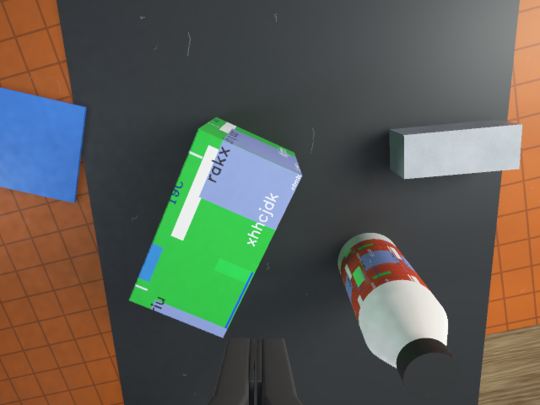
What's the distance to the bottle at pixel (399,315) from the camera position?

Along the camera's viewing axis, the bottle at pixel (399,315) is 24.9cm out.

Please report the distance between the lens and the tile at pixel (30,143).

The depth at the tile at pixel (30,143) is 33.6cm.

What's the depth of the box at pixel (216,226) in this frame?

The depth at the box at pixel (216,226) is 26.4cm.

